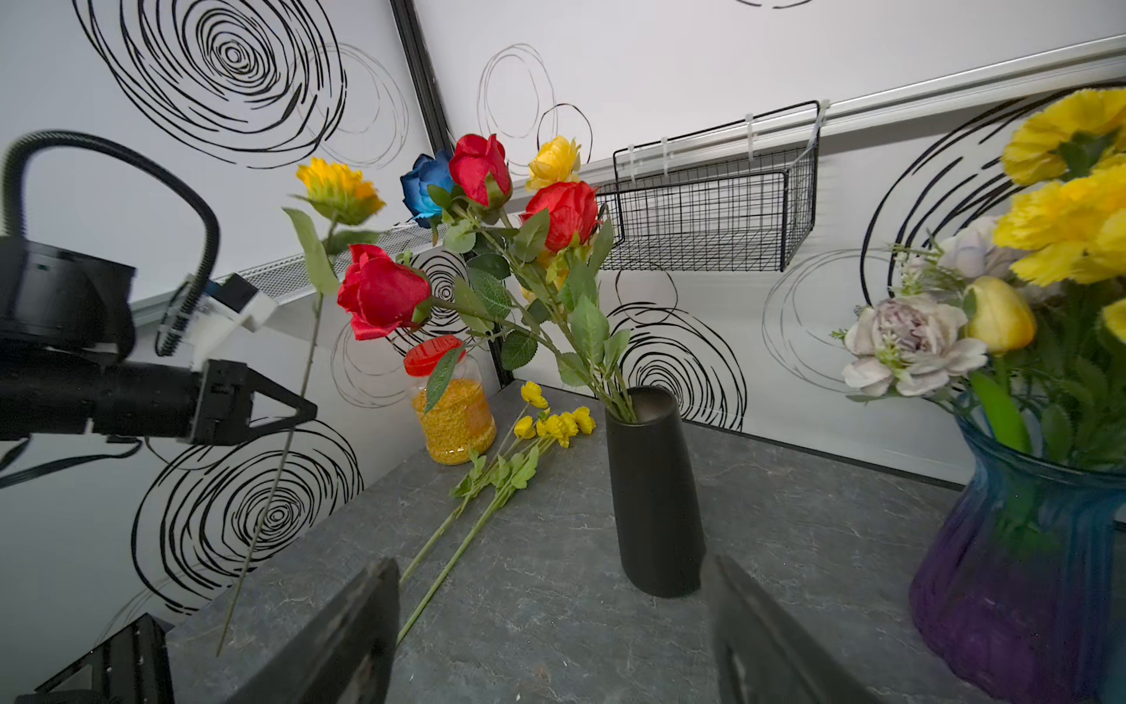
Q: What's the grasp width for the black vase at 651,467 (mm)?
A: Around 84 mm, I'd say.
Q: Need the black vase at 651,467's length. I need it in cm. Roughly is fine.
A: Around 22 cm long.
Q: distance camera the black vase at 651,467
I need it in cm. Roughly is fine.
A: Looks like 38 cm.
